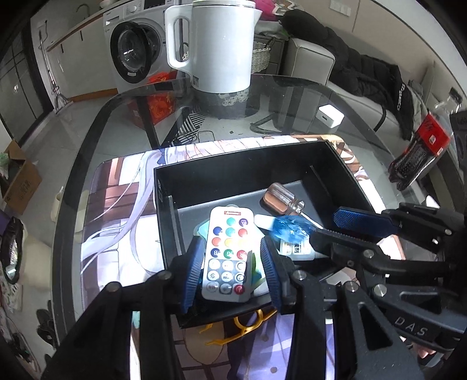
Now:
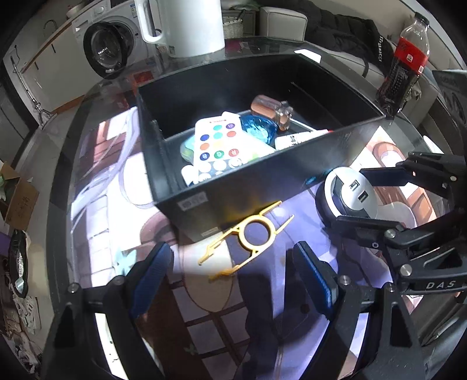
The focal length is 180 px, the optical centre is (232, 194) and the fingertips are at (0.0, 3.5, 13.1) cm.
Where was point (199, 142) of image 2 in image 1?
[211, 234]
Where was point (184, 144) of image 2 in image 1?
[198, 228]
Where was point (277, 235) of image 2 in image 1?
[264, 321]
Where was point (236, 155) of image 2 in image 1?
[243, 258]
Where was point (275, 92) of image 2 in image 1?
[293, 172]
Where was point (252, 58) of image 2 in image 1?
[276, 148]
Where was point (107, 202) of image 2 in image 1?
[118, 258]
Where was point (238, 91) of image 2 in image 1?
[256, 175]
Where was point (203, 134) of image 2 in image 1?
[216, 226]
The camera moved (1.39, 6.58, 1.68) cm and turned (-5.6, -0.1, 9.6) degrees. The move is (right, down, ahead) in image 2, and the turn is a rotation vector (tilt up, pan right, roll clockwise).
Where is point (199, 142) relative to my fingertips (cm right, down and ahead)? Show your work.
Same point in image 1: (211, 234)
Lens distortion: small
With the camera's turn undone = (211, 234) rotated by (5.6, 0.1, -9.6) degrees = (217, 219)
Shift in y = 219 − 142 = 77 px
Pixels from centre = 219 − 194 = 25 px
Depth = (focal length × move down − pixels from centre × move ahead) / shift = (180 × 6.58 − 25 × 1.68) / 77 = (1184.4 − 42) / 77 = 1142.4 / 77 = 14.8 cm
Right of the camera ≈ -2.8 cm
Down from the camera ≈ -4.4 cm
Offset = (right, down, depth) − fingertips = (-2.8, -4.4, 14.8) − (0.0, 3.5, 13.1) = (-2.8, -7.9, 1.7) cm
If I closed now, would that point be between the fingertips? no
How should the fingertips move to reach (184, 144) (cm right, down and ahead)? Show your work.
Same point in image 1: (198, 228)
Lens distortion: small
With the camera's turn undone = (198, 228) rotated by (5.6, 0.1, -9.6) degrees = (203, 215)
Shift in y = 215 − 144 = 71 px
Pixels from centre = 215 − 194 = 21 px
Depth = (focal length × move down − pixels from centre × move ahead) / shift = (180 × 6.58 − 21 × 1.68) / 71 = (1184.4 − 35.28) / 71 = 1149.12 / 71 = 16.2 cm
Right of the camera ≈ -4.5 cm
Down from the camera ≈ -4.7 cm
Offset = (right, down, depth) − fingertips = (-4.5, -4.7, 16.2) − (0.0, 3.5, 13.1) = (-4.5, -8.2, 3.1) cm
If I closed now, would that point be between the fingertips? no
